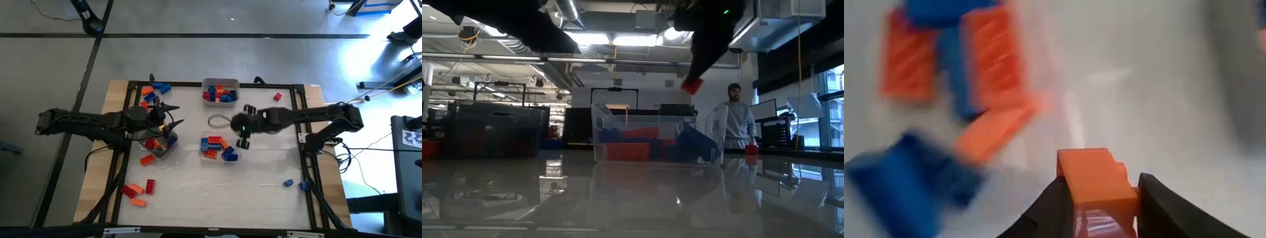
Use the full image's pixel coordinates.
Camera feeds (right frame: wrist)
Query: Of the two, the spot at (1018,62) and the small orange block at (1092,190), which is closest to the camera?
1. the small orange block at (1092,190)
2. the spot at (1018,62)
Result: 1. the small orange block at (1092,190)
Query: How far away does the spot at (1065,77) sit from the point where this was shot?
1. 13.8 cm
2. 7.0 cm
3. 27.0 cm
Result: 3. 27.0 cm
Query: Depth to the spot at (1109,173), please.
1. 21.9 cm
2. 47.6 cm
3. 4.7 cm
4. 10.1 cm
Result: 4. 10.1 cm
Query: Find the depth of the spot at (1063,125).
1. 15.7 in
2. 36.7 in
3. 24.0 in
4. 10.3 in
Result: 4. 10.3 in
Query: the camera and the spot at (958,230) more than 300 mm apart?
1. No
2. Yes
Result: 1. No
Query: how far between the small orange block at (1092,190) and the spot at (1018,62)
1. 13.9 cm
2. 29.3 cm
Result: 1. 13.9 cm
